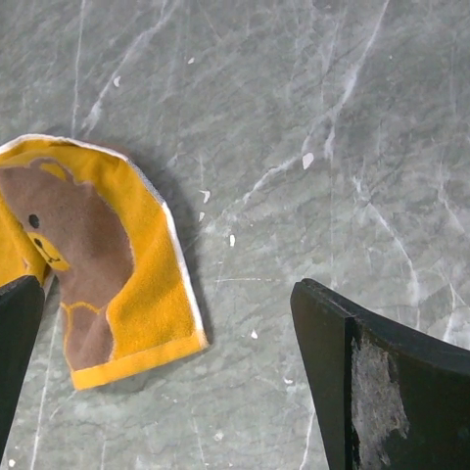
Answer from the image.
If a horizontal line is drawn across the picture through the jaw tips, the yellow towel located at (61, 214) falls above it.
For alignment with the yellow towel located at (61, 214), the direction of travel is left.
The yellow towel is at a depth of 329 millimeters.
